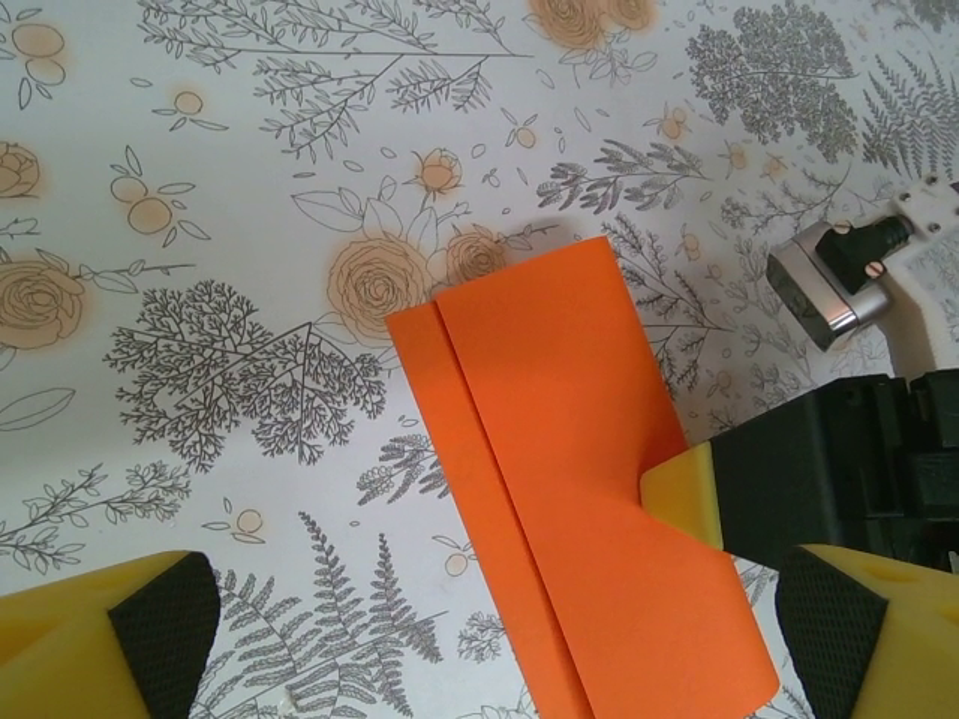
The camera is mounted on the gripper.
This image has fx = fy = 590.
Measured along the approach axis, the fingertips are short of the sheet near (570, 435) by 11.6 centimetres.
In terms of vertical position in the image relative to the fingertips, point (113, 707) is further down.
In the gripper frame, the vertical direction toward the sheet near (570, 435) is down.
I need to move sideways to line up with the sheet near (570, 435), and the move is 3.0 centimetres right.
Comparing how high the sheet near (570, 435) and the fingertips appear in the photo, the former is higher.
